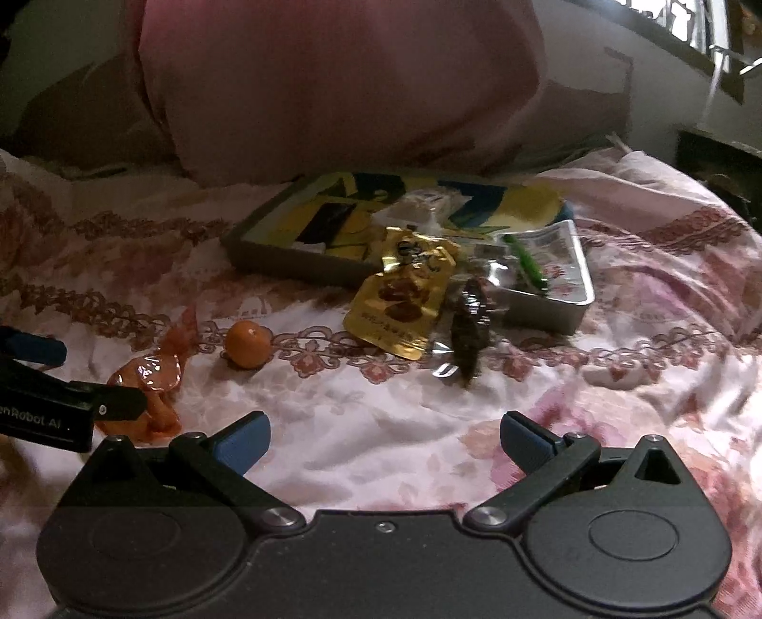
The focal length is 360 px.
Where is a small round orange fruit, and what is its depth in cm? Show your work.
Pixel: (248, 344)
Edges: (248, 319), (248, 370)
Span in the image = 370 - 319 = 51 px
Physical span ≈ 3.5 cm
Depth = focal length × physical span / span in the image = 360 × 3.5 / 51 = 24.7 cm
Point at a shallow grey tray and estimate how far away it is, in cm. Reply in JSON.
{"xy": [281, 264], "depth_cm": 32.3}
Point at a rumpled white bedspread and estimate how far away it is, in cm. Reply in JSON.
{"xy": [381, 429], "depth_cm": 19.9}
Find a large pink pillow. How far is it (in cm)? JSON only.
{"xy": [334, 86], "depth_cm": 55.5}
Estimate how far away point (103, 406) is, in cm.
13.5
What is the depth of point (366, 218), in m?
0.426
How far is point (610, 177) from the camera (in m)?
0.397
